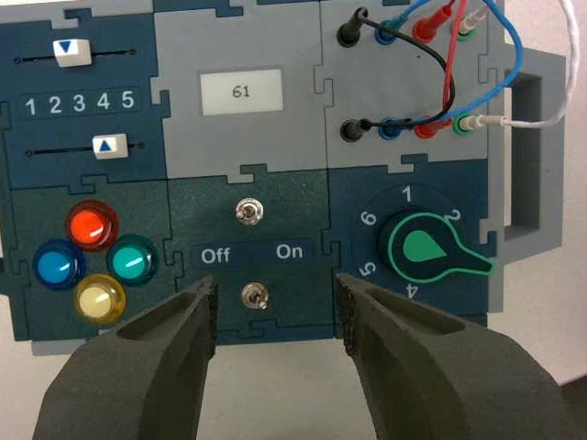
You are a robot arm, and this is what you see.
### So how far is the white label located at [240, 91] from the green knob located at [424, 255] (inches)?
5.7

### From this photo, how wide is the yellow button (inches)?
1.2

